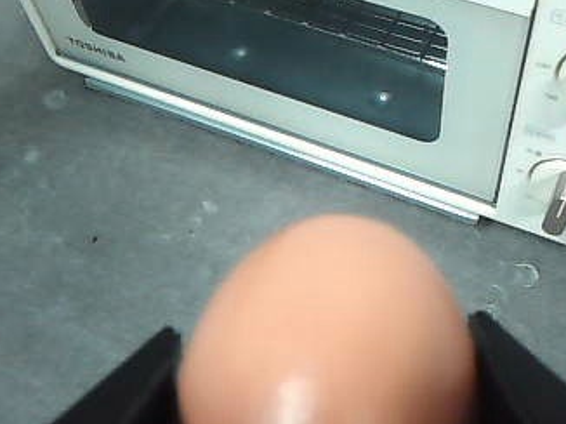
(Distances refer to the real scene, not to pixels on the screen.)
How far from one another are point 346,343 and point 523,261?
356 mm

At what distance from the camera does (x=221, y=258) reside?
45.0cm

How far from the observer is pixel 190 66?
447mm

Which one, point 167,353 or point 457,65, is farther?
point 457,65

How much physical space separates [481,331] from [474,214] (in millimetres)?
316

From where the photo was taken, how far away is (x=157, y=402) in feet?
0.334

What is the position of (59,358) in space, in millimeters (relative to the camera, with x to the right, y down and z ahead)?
(-117, 77, 427)

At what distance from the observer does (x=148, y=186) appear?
0.481 metres

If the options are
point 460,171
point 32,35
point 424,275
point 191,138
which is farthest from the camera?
point 32,35

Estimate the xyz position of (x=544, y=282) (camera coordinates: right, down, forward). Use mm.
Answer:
(141, 38, 421)

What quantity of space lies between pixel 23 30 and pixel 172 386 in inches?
20.18

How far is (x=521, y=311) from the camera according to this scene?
1.356ft

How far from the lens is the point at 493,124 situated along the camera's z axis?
0.356 meters

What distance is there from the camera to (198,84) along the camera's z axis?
45.5 centimetres

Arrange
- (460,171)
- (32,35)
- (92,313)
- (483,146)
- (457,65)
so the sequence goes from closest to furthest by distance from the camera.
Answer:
(457,65), (483,146), (460,171), (92,313), (32,35)

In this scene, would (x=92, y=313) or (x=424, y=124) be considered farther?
(x=92, y=313)

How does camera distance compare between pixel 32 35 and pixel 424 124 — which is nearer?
pixel 424 124

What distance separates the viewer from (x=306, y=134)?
0.441 meters

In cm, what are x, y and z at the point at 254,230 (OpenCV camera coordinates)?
(-1.7, 1.0, 45.7)

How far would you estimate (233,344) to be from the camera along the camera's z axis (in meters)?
0.099

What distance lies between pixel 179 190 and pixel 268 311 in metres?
0.384

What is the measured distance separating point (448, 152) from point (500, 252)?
77mm

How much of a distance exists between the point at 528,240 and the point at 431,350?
0.356 metres
